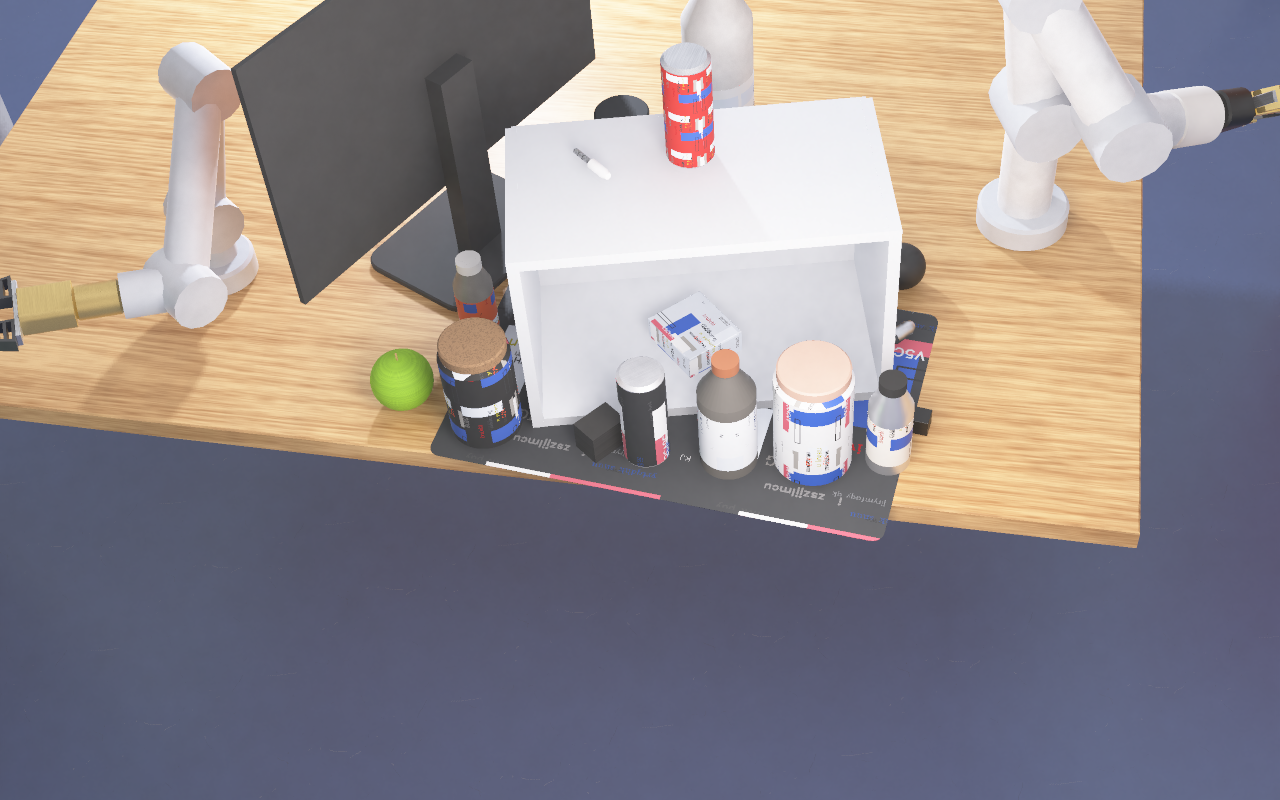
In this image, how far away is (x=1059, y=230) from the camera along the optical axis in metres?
2.110

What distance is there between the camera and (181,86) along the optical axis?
77.41 inches

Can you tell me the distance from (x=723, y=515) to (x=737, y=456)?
92.1 centimetres

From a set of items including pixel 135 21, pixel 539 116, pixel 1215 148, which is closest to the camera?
pixel 539 116

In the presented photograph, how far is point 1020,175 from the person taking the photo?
6.750ft

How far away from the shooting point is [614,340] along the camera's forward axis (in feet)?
6.708

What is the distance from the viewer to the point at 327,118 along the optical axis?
186.7 centimetres

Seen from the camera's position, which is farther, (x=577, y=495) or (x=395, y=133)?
(x=577, y=495)

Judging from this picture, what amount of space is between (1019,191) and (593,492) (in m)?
1.019

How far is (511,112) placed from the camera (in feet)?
7.025

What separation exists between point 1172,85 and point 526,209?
2.036 m

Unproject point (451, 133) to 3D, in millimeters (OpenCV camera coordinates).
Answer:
(-221, -312, 2014)

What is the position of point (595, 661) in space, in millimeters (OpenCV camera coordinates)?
(-68, 399, 2624)

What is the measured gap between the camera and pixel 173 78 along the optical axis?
6.481 feet

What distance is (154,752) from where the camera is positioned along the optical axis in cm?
256.8

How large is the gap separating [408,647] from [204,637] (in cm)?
32.8

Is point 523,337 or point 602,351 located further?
point 602,351
